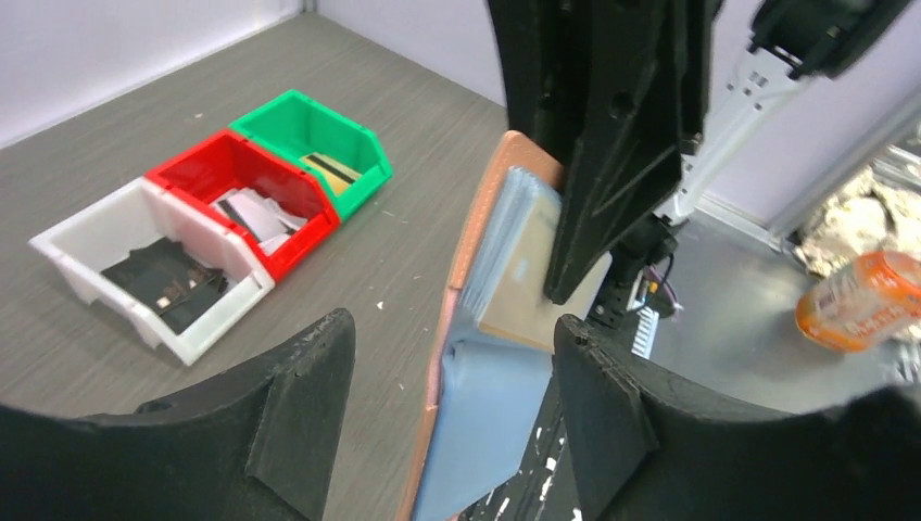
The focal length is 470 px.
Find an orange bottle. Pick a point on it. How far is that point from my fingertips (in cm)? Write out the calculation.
Where the fingertips would meet: at (452, 319), depth ≈ 14.9 cm
Orange bottle: at (861, 304), depth ≈ 62.3 cm
Ahead = object depth − fingertip depth = 62.3 − 14.9 = 47.4 cm
Right of the fingertips ≈ 54.2 cm
Down from the fingertips ≈ 3.7 cm
Total distance = √(ahead² + right² + down²) = √(47.4² + 54.2² + 3.7²) = 72.1 cm
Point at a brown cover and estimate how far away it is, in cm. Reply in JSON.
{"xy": [516, 152], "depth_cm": 16.1}
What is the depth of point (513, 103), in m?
0.186
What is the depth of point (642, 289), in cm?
68.3
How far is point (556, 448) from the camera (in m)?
0.507
